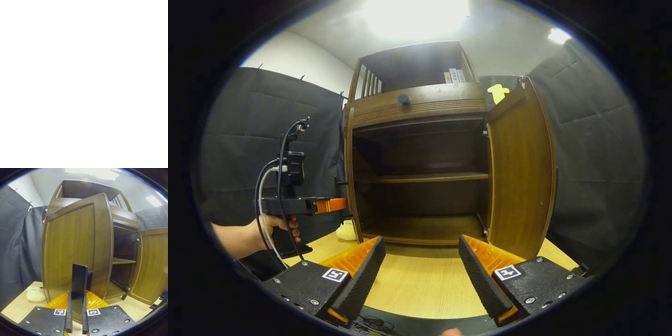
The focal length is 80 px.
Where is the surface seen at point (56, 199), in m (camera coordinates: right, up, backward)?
(-0.141, 0.339, -0.303)

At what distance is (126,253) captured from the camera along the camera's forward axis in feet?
1.681

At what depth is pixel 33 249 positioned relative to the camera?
821 mm

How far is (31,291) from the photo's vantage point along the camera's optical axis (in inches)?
13.93

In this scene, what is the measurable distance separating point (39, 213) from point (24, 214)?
10.49 inches

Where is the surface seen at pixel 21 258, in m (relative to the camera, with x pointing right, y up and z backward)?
(-0.779, -0.096, -0.689)

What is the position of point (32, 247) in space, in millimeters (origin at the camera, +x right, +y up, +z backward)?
(-676, 76, -815)

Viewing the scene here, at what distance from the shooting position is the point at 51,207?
29.4 cm

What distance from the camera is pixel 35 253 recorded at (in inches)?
32.57

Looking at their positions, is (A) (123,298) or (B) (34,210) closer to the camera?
(A) (123,298)

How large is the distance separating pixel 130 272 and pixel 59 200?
66.5cm

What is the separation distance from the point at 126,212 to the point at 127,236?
0.213m

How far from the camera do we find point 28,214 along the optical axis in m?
0.828

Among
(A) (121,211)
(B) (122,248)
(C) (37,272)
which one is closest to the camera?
(A) (121,211)

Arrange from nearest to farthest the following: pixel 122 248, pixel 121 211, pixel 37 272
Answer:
pixel 121 211 < pixel 122 248 < pixel 37 272

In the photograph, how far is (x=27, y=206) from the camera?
2.593 ft

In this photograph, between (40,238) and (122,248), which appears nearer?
(122,248)

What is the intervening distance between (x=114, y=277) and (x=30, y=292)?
0.675m

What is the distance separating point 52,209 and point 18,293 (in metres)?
1.049

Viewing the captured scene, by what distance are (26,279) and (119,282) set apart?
3.380 ft

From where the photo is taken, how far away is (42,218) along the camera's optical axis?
0.953 meters

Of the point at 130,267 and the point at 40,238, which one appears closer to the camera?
the point at 130,267

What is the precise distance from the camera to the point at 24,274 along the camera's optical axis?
68.2 cm
